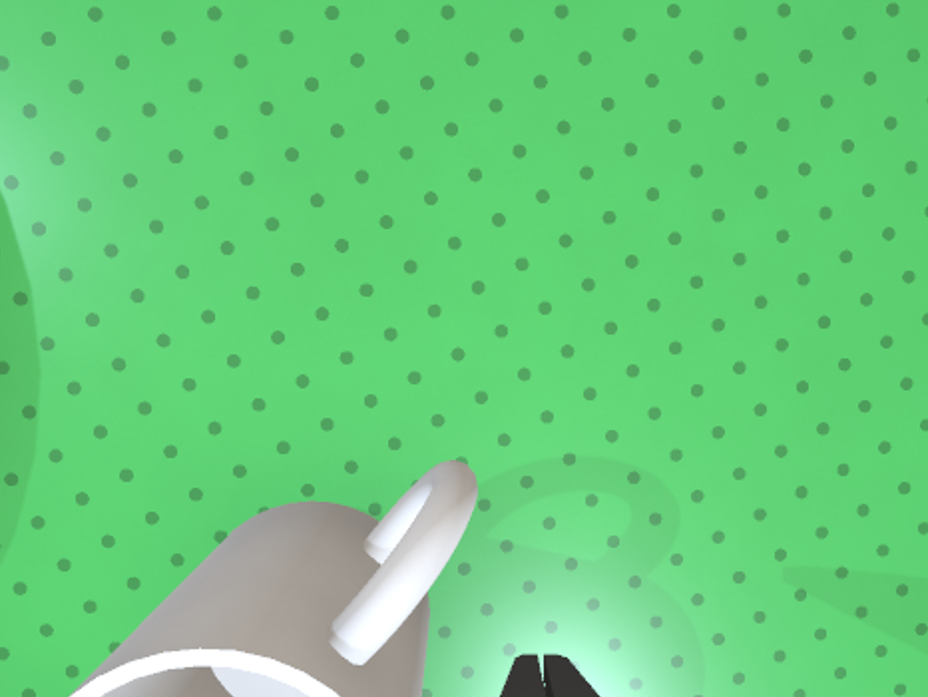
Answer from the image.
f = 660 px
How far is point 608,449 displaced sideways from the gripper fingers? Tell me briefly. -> It comes to 2.8 centimeters right.
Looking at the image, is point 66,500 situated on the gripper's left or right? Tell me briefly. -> From what I can see, left.
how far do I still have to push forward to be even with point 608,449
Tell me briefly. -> About 8.3 centimeters, forward only.
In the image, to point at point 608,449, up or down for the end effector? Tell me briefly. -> Up, in the camera frame.
